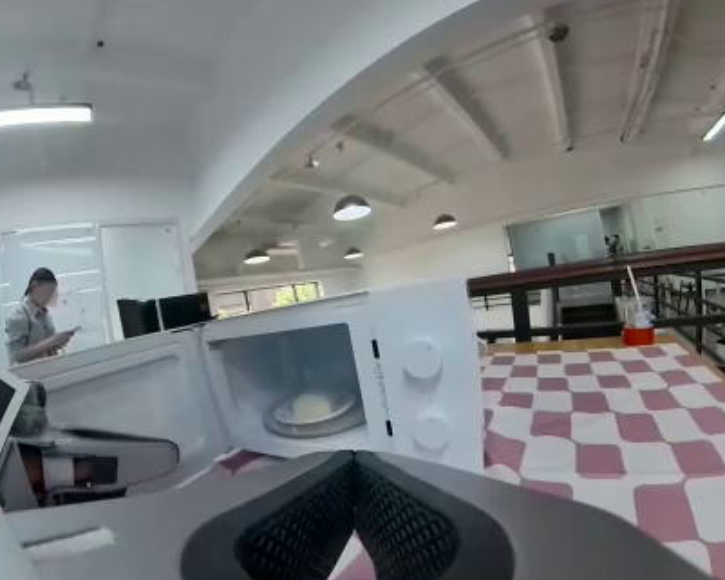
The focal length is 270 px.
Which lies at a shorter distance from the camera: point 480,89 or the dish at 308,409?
dish at 308,409
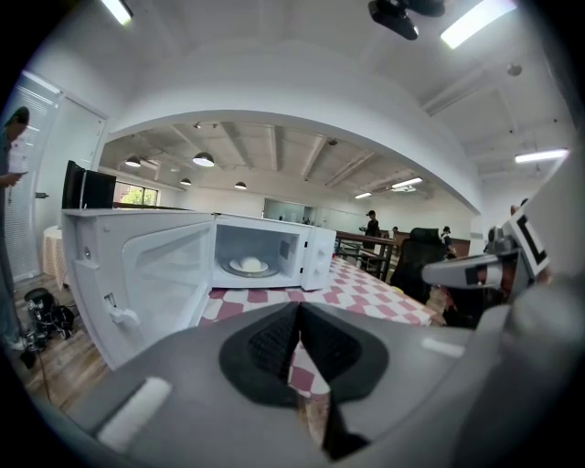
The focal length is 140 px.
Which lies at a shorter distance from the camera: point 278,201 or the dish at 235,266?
dish at 235,266
